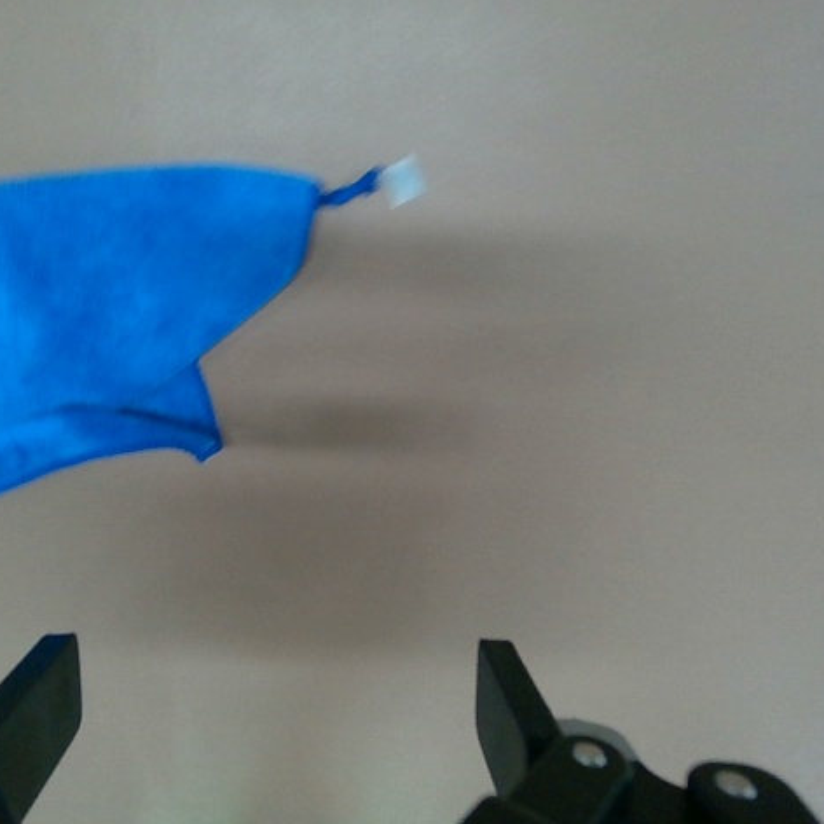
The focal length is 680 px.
Query: Robot, is the towel seen at x=54, y=337 under 190 mm from your finger tips? (yes/no)
Result: No
